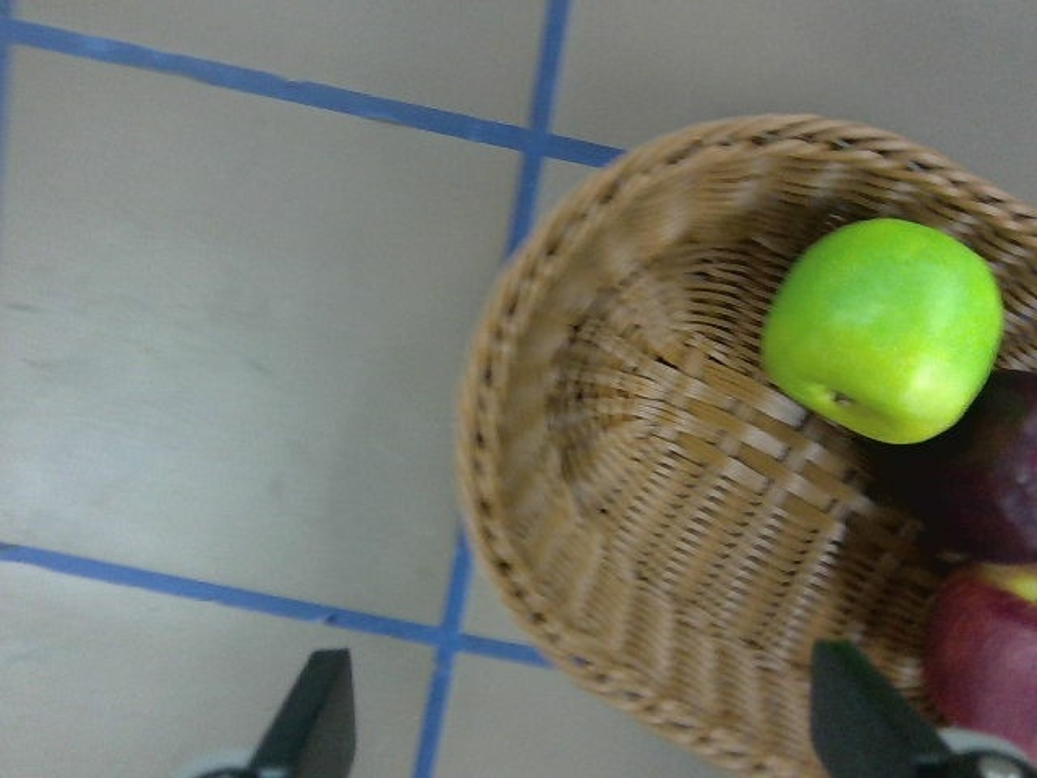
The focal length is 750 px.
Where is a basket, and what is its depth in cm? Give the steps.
Location: (488, 470)
Endpoints: (630, 712), (837, 122)
Size in pixels = sqrt((837 - 630)^2 + (712 - 122)^2) = 625 px
Physical size: about 23.6 cm
Distance = focal length * physical size / size in pixels = 750 * 23.6 / 625 = 28.3 cm
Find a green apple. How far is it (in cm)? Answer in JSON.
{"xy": [882, 331], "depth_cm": 27.3}
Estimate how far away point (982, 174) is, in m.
0.332
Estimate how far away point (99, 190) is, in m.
0.332
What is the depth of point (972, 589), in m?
0.310
